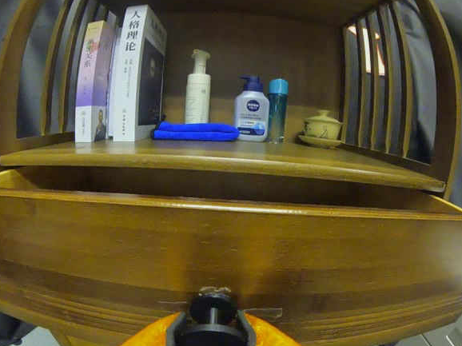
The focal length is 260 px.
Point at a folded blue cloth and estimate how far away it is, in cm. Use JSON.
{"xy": [196, 131], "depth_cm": 39.6}
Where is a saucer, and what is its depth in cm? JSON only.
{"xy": [320, 142], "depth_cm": 45.7}
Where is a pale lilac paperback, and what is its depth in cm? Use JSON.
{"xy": [94, 81], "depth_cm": 32.4}
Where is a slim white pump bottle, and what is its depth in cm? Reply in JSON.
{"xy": [197, 88], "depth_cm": 42.2}
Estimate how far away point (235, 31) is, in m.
0.472
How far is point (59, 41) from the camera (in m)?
0.272
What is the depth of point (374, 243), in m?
0.131
